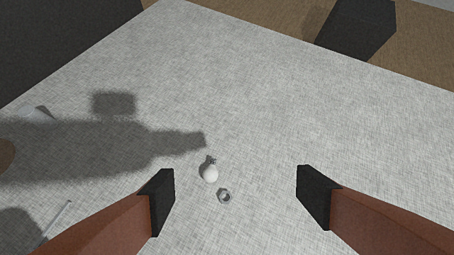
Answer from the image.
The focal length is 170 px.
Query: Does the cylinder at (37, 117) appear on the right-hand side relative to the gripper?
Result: No.
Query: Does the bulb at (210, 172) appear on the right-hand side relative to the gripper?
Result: No.
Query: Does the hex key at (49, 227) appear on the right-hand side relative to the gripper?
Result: No.
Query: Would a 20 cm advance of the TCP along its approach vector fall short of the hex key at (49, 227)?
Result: No.
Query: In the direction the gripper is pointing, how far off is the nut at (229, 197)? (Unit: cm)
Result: I'd say 13.1 cm.
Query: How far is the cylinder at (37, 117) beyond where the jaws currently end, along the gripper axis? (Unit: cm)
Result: 17.3 cm ahead.
